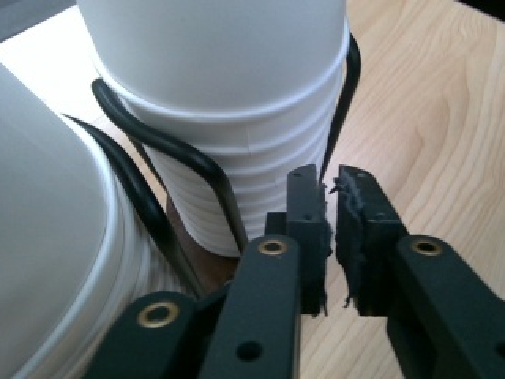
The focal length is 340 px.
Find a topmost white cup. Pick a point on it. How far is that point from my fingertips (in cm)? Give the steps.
Where the fingertips would meet: pixel (322, 212), depth ≈ 11.4 cm
Topmost white cup: pixel (210, 57), depth ≈ 8.7 cm
Ahead = object depth − fingertip depth = 8.7 − 11.4 = -2.7 cm
Right of the fingertips ≈ -3.1 cm
Down from the fingertips ≈ -4.1 cm
Distance = √(ahead² + right² + down²) = √((-2.7)² + (-3.1)² + (-4.1)²) = 5.8 cm
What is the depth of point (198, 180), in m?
0.131
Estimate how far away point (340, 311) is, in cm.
21.2
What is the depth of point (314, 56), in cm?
10.1
